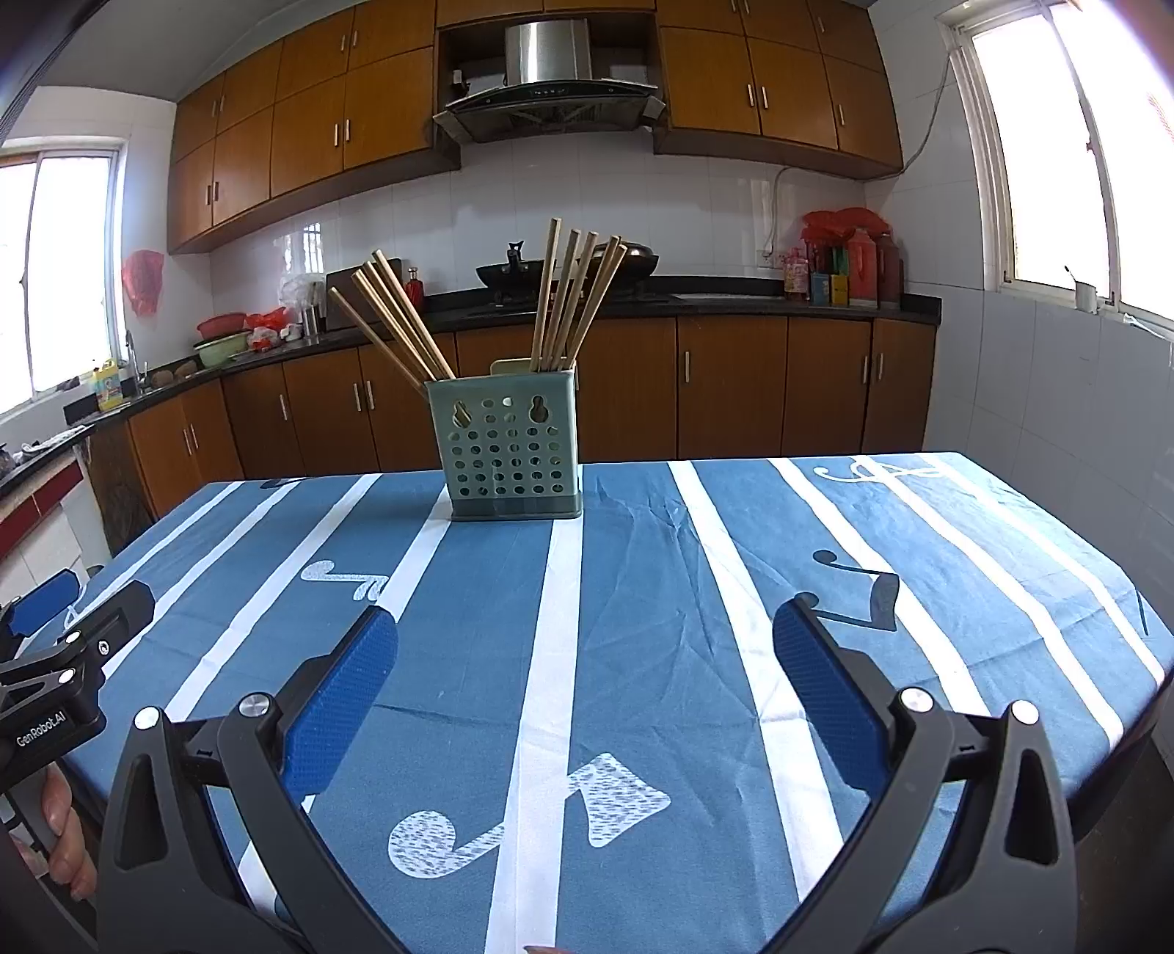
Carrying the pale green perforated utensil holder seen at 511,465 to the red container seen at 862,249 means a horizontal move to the right in the frame.
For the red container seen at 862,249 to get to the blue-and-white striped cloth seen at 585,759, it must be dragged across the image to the left.
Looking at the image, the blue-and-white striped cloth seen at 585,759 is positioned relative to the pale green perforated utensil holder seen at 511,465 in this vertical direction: down.
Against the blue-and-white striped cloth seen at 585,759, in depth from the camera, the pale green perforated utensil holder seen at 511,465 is farther.
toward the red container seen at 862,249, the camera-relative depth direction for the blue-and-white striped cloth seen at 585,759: farther
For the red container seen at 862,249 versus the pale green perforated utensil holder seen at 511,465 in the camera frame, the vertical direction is up.
